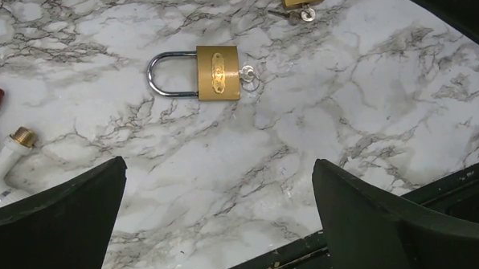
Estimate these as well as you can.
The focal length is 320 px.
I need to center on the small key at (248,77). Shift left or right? It's right for the small key at (248,77).
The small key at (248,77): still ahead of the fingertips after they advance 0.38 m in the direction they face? no
